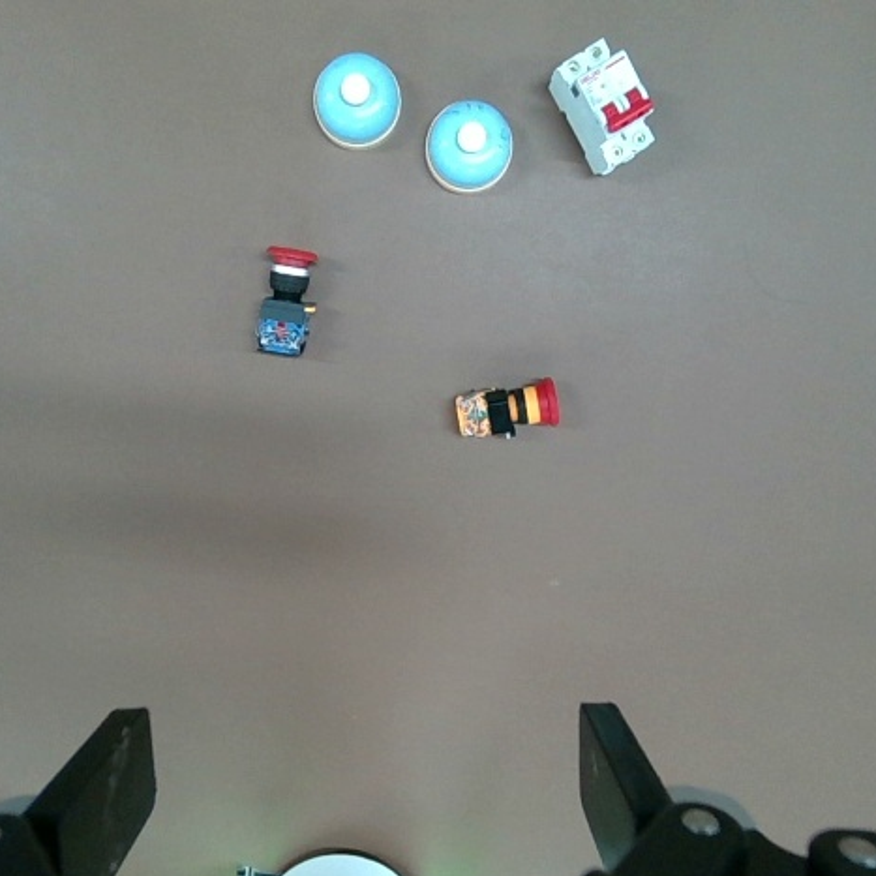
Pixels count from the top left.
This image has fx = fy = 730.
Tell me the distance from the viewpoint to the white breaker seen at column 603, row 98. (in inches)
18.7 inches
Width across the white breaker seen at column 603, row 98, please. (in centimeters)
5.8 centimeters
